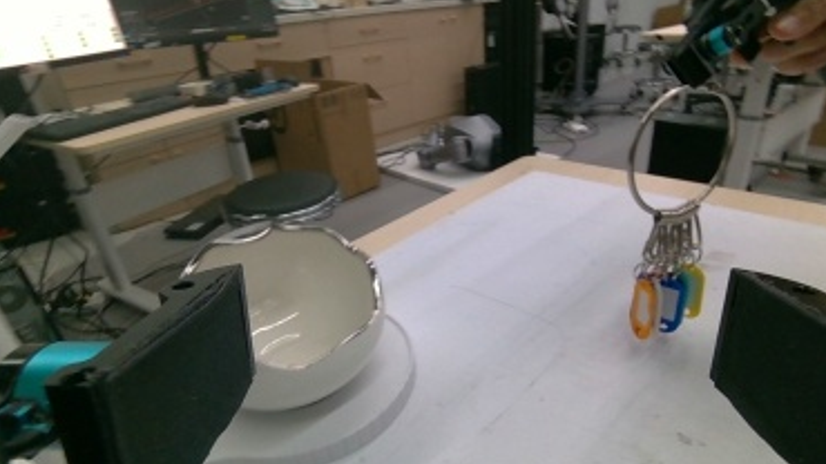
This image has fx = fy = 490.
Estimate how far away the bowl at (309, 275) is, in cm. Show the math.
Real span ≈ 12.8 cm
Edges: (257, 223), (334, 391)
Apparent span = √((334 - 257)² + (391 - 223)²) = 185 px
Distance = focal length × real span / apparent span = 490 × 12.8 / 185 = 33.9 cm
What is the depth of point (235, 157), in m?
1.902
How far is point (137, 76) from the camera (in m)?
2.101
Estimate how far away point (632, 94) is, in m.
3.924
